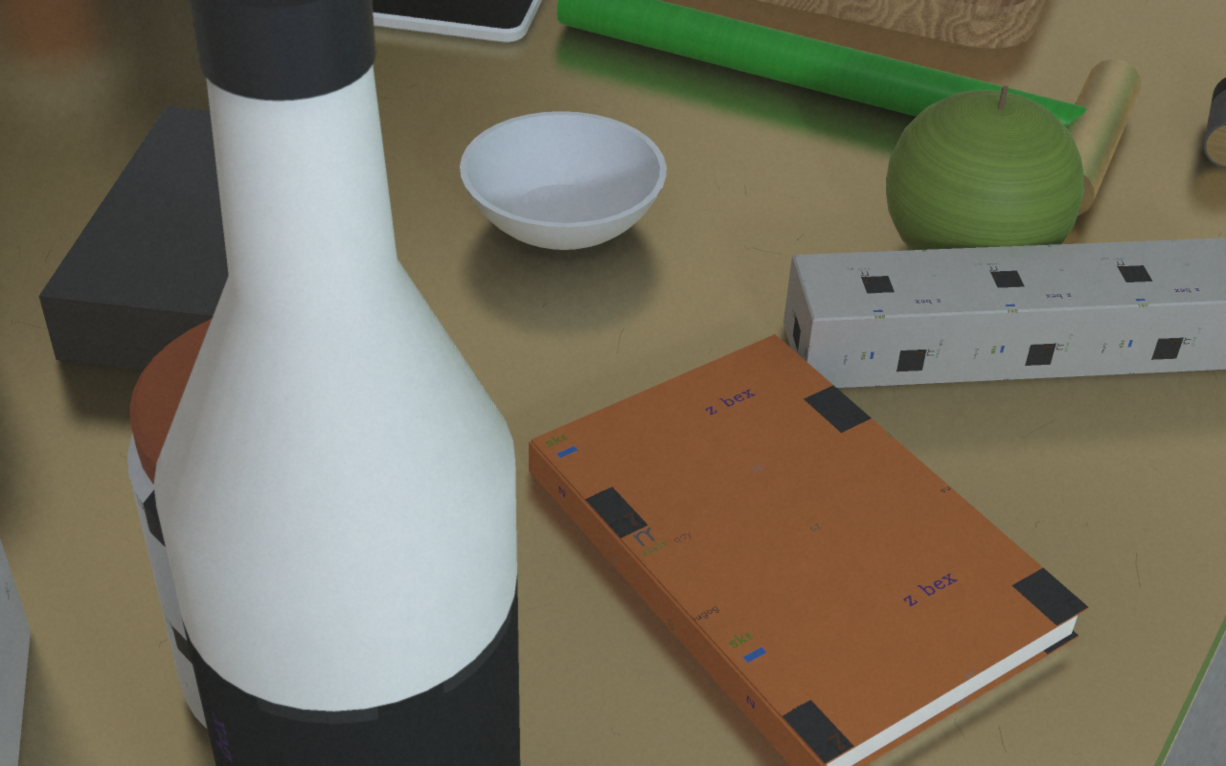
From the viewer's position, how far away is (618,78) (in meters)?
0.820

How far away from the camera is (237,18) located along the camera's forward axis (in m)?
0.252

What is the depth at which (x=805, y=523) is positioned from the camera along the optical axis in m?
0.562

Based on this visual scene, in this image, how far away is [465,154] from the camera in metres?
0.708

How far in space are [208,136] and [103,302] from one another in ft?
0.394

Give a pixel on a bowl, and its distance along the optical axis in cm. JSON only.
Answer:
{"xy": [562, 177], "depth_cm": 73.9}

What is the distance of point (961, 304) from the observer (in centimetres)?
62.5

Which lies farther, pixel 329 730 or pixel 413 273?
pixel 413 273

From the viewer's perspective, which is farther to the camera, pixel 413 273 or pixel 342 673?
pixel 413 273

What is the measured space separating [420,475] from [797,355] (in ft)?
1.124

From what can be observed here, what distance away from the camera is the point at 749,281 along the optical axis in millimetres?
693

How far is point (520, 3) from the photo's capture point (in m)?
0.859

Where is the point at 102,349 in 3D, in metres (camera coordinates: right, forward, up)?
(-0.204, 0.632, 0.013)

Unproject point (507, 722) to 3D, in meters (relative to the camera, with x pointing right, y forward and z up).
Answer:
(-0.025, 0.376, -0.081)

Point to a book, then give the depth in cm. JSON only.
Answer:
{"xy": [804, 553], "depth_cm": 55.1}

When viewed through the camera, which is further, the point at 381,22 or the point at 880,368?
the point at 381,22

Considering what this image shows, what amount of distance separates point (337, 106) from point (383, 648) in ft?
0.378

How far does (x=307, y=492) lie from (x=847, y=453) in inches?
12.73

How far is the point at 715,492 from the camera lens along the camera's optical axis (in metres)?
0.572
